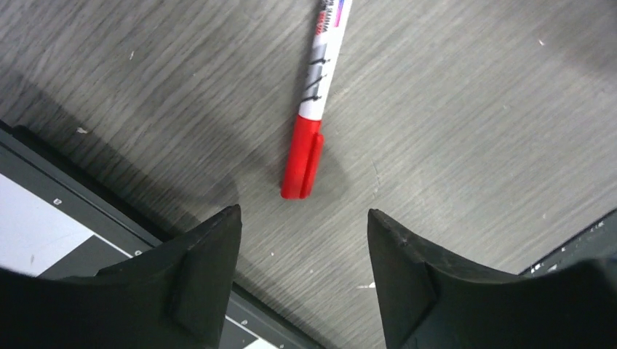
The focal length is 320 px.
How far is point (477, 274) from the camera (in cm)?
7.1
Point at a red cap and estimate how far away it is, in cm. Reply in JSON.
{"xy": [307, 138], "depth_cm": 13.4}
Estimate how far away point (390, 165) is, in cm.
16.6
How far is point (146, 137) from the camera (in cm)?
12.9
